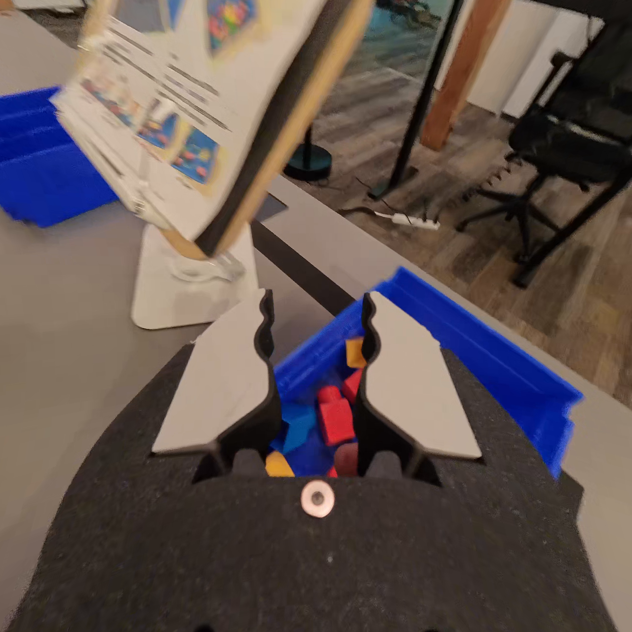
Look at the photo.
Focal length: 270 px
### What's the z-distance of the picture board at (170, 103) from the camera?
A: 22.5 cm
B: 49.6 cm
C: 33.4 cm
A

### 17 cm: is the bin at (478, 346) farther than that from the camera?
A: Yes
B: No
A

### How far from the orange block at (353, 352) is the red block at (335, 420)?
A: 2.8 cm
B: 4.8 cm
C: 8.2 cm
C

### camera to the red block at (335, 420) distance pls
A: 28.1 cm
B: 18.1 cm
A

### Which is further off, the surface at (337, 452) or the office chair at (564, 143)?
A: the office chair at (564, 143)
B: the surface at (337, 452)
A

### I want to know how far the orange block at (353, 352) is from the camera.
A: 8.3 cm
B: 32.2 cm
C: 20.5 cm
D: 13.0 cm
B

